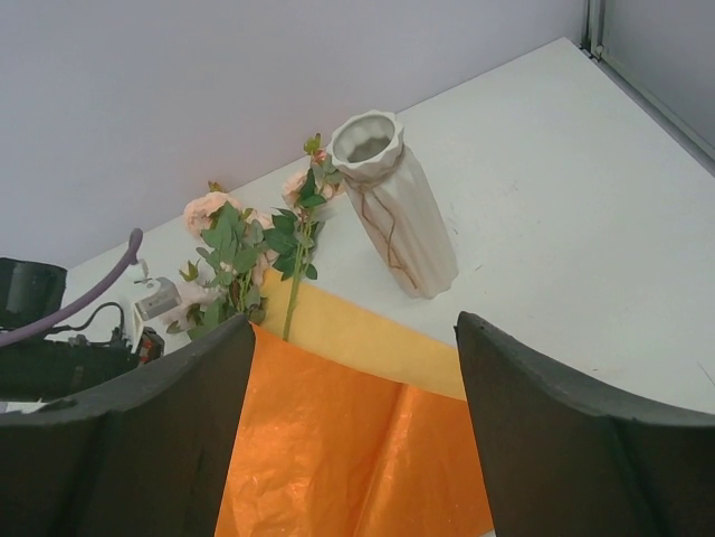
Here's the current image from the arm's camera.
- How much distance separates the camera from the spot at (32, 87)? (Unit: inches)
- Approx. 23.5 inches
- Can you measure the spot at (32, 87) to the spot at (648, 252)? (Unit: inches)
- Approx. 32.1 inches
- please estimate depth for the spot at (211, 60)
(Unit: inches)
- Approx. 24.4 inches
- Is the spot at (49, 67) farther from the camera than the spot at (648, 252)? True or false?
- True
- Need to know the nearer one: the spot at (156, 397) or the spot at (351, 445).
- The spot at (156, 397)
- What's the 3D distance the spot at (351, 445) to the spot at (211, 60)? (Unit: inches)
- Approx. 21.7 inches
